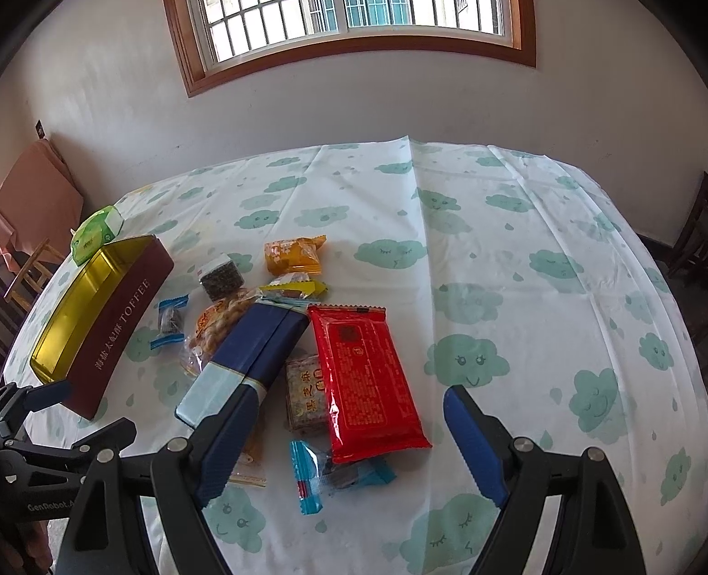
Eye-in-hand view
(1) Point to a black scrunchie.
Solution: I can't see the black scrunchie here.
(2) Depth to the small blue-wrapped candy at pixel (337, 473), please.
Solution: 123mm
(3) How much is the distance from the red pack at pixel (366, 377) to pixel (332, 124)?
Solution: 1181mm
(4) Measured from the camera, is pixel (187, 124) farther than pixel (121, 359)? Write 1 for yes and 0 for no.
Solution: 1
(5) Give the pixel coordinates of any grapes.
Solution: I don't see any grapes in this image.
